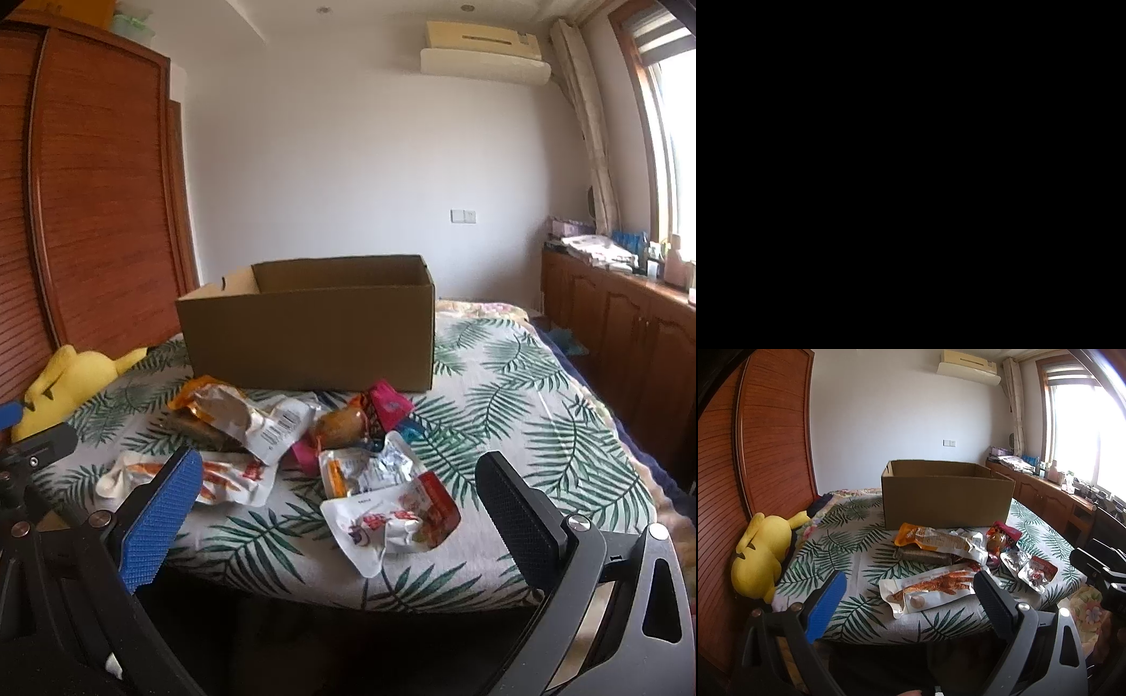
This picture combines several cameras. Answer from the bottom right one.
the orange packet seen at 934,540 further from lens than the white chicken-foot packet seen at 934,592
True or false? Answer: True
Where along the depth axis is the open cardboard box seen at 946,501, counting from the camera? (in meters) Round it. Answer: 0.33 meters
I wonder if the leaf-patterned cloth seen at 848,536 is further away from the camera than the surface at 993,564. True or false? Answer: True
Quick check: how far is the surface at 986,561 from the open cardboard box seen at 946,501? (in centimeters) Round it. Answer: 15 centimeters
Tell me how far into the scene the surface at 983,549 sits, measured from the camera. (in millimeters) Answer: 266 millimeters
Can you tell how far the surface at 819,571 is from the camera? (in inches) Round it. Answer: 10 inches
